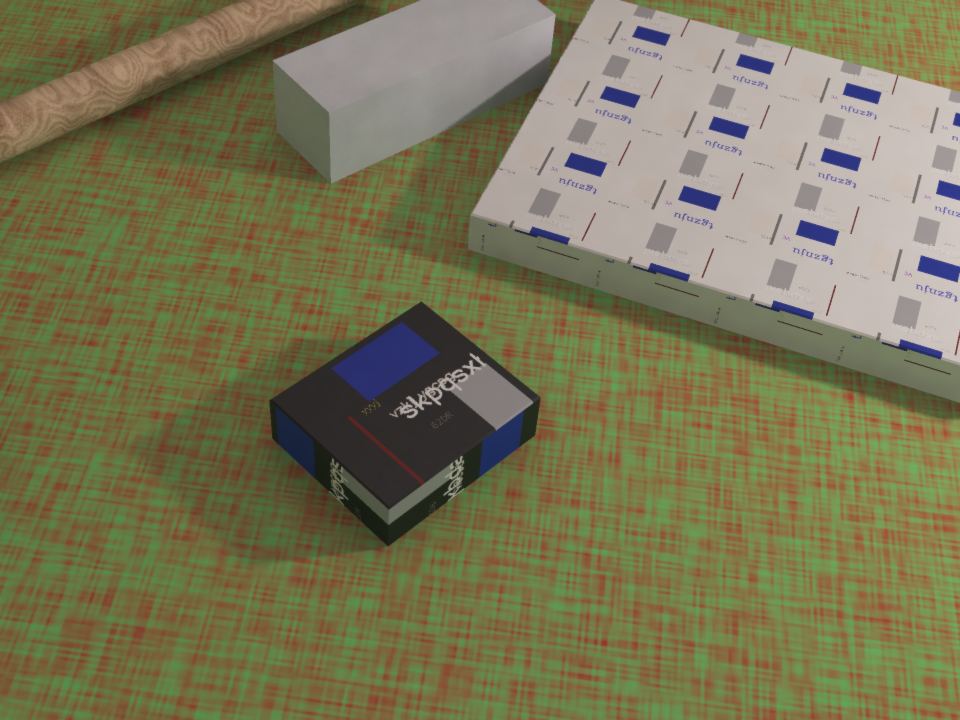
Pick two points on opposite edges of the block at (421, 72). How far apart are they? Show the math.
Real size ~ 14.8 cm
Edges: (277, 131), (554, 19)
Size in the image = sqrt((554 - 277)**2 + (131 - 19)**2) = 299 px
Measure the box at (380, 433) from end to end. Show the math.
Real size ~ 8.4 cm
Edges: (318, 481), (486, 354)
Size in the image = sqrt((486 - 318)**2 + (481 - 354)**2) = 211 px
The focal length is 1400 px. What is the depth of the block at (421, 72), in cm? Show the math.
Depth = focal length * real size / size in the image = 1400 * 14.8 / 299 = 69.3 cm
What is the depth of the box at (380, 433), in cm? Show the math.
Depth = focal length * real size / size in the image = 1400 * 8.4 / 211 = 55.7 cm
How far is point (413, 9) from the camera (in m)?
0.691
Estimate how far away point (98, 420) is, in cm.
56.6
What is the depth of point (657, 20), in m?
0.732
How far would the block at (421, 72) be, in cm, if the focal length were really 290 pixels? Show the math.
Depth = focal length * real size / size in the image = 290 * 14.8 / 299 = 14.4 cm
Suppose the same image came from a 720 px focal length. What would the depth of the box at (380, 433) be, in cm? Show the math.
Depth = focal length * real size / size in the image = 720 * 8.4 / 211 = 28.7 cm
